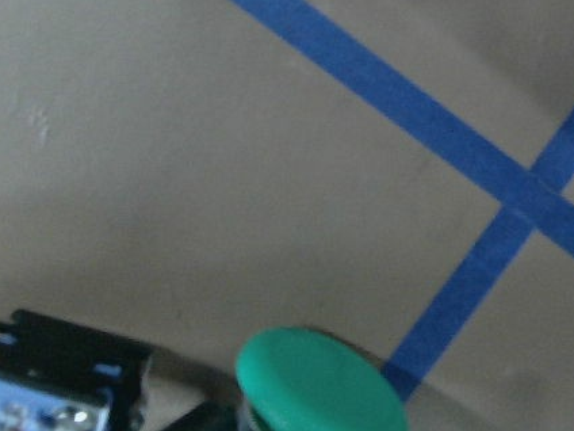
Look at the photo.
Q: The green button sideways from the fingers: how far in mm? Reply in plain English.
A: To line the gripper up with the green button, it needs to move 20 mm to the left.
Q: What is the distance between the camera and the green button in mm? Reply in plain English.
A: As far as I can tell, the green button is 129 mm from the camera.
